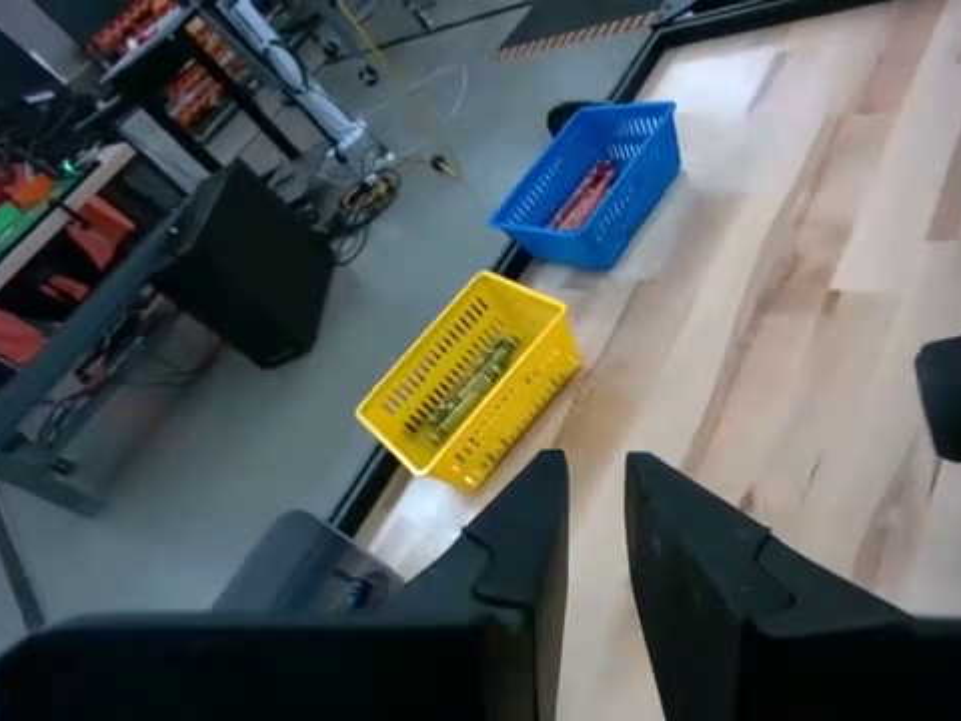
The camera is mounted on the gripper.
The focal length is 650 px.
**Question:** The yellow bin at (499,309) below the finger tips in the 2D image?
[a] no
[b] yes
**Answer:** a

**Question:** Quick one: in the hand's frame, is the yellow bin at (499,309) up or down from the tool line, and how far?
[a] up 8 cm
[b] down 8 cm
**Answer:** b

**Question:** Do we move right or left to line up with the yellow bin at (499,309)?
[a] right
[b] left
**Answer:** b

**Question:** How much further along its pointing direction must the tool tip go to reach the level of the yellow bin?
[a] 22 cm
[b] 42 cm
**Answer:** b

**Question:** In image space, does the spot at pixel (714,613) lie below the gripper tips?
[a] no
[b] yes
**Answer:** b

